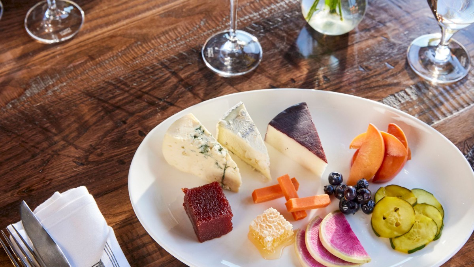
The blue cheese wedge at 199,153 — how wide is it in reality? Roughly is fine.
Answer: I'd say 2 inches.
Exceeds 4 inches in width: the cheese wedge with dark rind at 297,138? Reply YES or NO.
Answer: NO
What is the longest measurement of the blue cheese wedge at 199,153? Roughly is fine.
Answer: close to 4 inches
